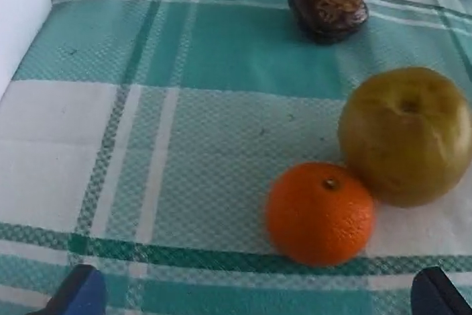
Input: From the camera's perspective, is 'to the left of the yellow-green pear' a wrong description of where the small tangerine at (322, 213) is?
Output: no
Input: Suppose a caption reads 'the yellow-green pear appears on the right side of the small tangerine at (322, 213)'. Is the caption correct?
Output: yes
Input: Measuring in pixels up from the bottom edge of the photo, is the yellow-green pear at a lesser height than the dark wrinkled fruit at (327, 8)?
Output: yes
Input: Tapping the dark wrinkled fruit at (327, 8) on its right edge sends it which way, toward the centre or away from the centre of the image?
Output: toward the centre
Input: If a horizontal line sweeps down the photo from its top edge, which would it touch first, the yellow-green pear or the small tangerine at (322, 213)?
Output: the yellow-green pear
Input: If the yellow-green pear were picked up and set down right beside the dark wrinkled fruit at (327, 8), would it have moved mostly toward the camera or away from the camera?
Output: away from the camera
